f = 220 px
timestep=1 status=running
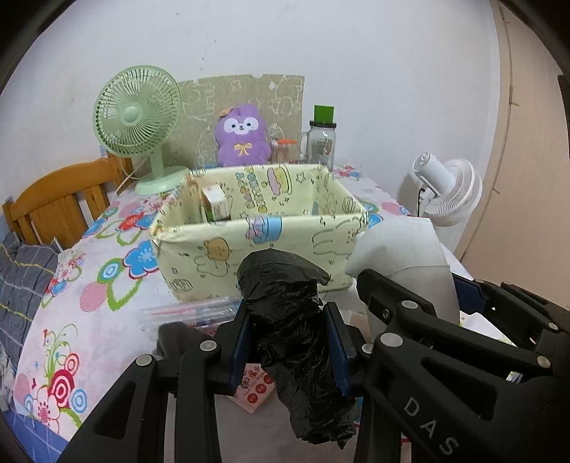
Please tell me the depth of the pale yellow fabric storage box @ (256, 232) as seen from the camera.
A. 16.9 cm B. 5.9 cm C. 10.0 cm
A
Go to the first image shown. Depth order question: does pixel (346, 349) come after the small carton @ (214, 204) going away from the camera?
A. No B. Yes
A
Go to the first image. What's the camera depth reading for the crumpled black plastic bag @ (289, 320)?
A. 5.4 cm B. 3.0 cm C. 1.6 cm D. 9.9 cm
D
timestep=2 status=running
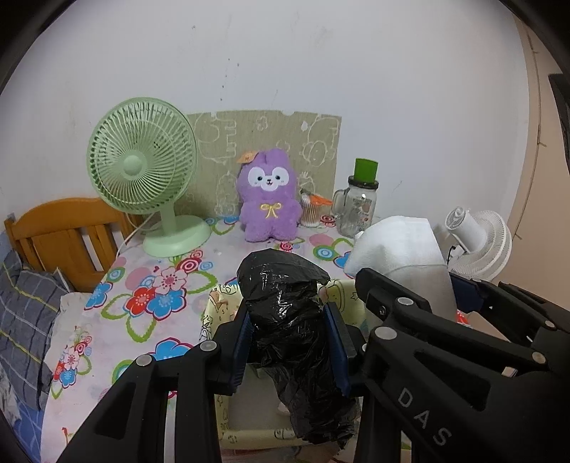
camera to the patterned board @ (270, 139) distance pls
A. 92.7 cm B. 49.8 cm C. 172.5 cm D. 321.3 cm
B
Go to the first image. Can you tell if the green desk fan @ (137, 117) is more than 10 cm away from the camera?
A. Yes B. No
A
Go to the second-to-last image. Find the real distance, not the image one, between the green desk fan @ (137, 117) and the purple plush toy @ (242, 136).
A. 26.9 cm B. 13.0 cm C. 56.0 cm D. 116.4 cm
A
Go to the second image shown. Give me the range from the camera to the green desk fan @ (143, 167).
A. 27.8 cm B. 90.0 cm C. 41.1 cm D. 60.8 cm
A
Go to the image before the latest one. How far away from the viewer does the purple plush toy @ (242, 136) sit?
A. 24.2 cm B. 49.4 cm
B
